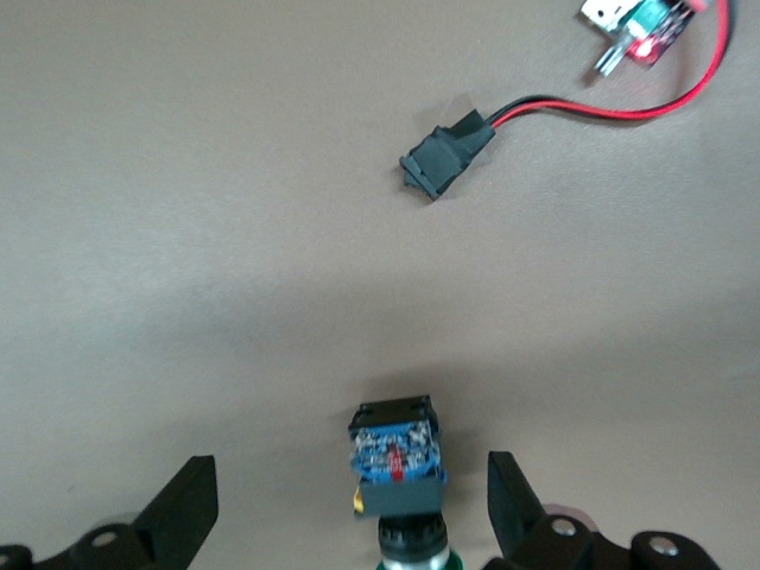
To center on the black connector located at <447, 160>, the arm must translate right.
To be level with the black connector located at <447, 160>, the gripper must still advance 2.2 cm.
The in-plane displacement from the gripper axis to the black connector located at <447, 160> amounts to 3.5 cm right and 11.0 cm up.
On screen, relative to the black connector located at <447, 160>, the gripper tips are lower.
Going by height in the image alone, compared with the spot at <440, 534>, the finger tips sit higher.
